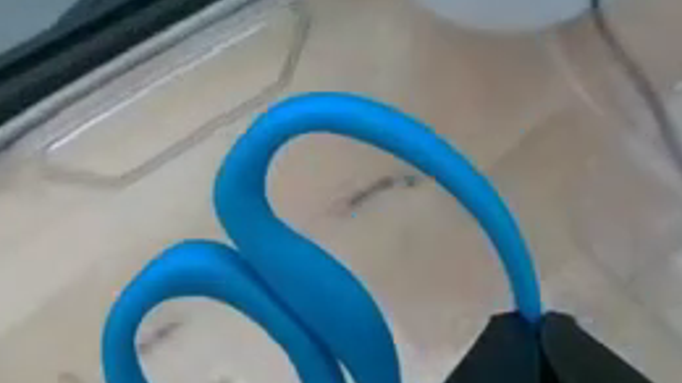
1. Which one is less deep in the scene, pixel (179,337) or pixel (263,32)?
pixel (179,337)
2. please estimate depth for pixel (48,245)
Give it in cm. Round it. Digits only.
30
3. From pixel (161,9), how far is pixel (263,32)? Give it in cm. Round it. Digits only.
4
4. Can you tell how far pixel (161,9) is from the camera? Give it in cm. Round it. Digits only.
34
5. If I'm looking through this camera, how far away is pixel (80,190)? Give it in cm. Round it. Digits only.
31
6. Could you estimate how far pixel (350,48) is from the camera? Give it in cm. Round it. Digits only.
33
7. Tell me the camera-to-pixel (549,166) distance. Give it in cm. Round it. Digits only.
30
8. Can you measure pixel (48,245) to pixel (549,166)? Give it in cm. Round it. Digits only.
18
